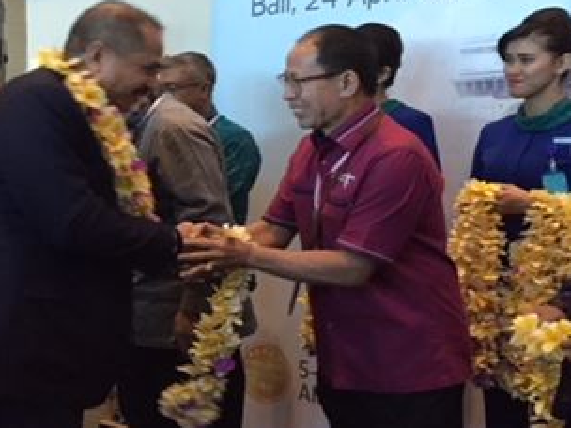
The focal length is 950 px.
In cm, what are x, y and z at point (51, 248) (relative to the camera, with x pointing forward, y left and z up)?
(202, 50, -8)

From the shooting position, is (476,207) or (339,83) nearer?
(339,83)

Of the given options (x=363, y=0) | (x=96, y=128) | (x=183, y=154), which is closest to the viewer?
(x=96, y=128)

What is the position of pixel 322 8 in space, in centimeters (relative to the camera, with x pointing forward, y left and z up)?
(359, -14, 77)

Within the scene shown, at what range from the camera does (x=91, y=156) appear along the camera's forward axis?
2.07 metres

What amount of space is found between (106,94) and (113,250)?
370 millimetres

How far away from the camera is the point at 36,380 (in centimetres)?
204

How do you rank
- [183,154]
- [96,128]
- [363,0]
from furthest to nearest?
[363,0] > [183,154] > [96,128]

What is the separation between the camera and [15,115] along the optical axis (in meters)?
1.98

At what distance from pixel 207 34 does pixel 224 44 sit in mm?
1599

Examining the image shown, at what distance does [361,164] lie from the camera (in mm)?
2265

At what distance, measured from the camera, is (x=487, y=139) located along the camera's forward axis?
305 cm

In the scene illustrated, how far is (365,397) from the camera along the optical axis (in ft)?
7.84

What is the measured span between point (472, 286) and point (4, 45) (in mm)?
4344

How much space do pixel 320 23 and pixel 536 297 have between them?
1.40 metres

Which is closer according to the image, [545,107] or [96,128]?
[96,128]

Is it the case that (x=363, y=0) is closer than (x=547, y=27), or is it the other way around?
(x=547, y=27)

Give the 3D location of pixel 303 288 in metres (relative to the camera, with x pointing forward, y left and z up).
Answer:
(3.57, -0.06, -0.28)

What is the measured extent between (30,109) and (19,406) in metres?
0.67

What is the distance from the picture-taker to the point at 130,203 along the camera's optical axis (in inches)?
86.5

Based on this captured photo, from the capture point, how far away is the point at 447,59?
3347 millimetres

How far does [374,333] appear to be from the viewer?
2.32 m

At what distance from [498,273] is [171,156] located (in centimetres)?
102
